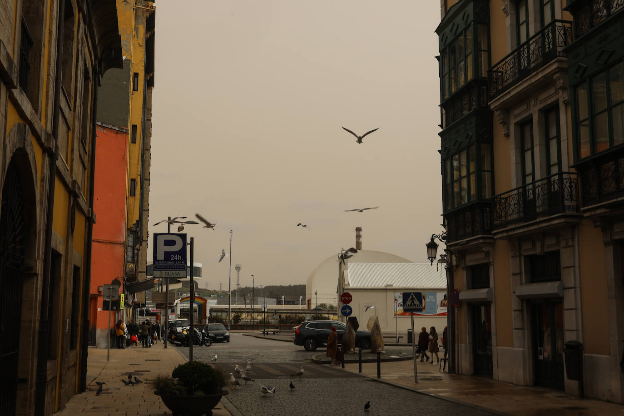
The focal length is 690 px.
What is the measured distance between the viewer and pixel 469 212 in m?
22.5

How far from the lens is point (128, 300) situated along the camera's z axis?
164 feet

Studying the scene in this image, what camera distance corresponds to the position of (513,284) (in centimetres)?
2005

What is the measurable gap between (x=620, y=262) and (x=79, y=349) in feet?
41.5

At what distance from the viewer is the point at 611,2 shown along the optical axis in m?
15.4

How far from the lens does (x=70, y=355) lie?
14.5m

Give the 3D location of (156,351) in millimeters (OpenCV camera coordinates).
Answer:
(-7981, 7397, 35281)

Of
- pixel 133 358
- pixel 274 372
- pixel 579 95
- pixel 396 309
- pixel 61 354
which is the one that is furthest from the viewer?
pixel 396 309

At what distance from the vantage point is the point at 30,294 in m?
9.86

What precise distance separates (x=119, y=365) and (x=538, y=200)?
16297mm

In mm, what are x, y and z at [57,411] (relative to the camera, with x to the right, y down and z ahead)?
(-4879, 3902, 13164)

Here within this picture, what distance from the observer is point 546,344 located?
18766 mm

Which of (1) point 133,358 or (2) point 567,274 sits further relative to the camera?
(1) point 133,358

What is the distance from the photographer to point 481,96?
22141mm

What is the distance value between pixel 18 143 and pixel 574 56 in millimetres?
13438

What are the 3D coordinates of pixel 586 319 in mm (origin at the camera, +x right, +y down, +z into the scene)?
(6631, 2677, 16531)

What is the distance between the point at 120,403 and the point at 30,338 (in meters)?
5.40

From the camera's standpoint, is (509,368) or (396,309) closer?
(509,368)

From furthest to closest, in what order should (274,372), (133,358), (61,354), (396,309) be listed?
1. (396,309)
2. (133,358)
3. (274,372)
4. (61,354)

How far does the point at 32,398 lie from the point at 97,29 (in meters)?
9.41

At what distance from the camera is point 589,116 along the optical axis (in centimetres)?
1595

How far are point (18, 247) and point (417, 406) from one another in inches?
369
